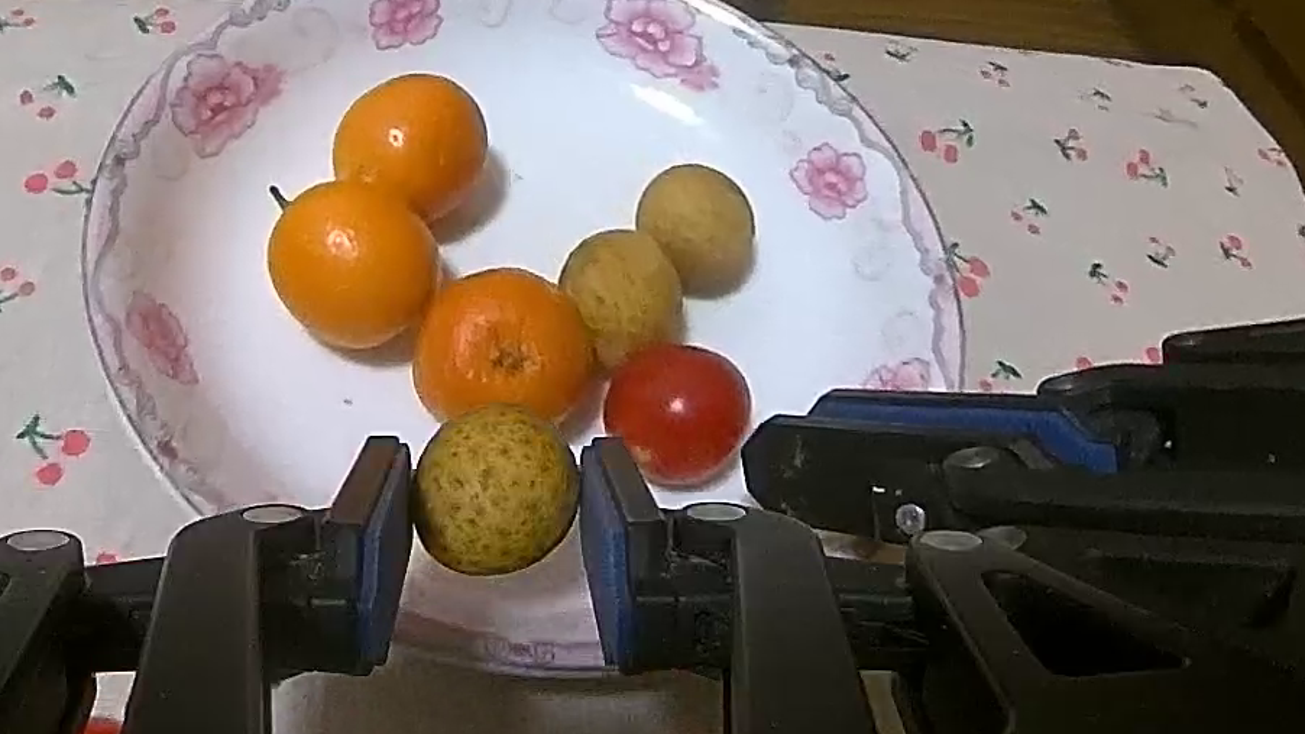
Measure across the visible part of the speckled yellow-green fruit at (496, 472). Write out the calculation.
Physical size ≈ 2.4 cm
Opposite edges: (496, 404), (496, 575)
Size in pixels = 575 - 404 = 171 px
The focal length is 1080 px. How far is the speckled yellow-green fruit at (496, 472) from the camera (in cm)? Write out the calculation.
Depth = focal length * physical size / size in pixels = 1080 * 2.4 / 171 = 15.2 cm
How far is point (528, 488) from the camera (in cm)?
14.2
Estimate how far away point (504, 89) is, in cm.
27.9
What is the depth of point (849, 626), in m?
0.088
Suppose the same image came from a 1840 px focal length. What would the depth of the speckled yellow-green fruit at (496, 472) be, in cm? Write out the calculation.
Depth = focal length * physical size / size in pixels = 1840 * 2.4 / 171 = 25.8 cm
